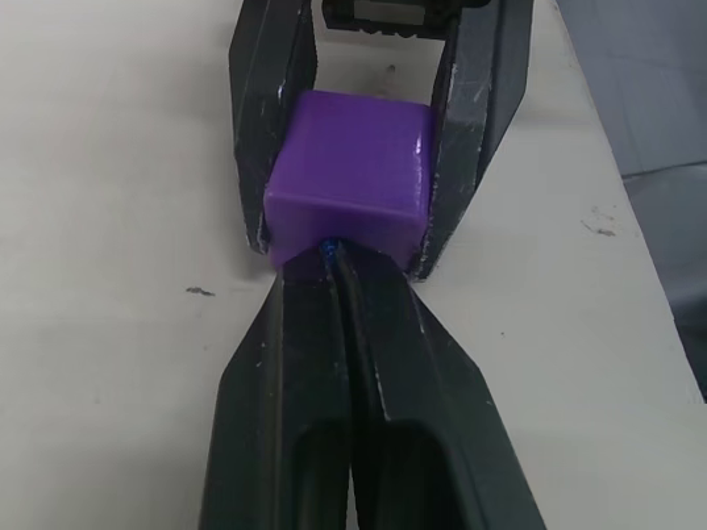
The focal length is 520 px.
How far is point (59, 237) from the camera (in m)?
0.121
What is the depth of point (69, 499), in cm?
9.2
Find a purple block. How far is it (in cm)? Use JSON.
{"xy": [352, 178], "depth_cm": 9.7}
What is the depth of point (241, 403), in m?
0.062
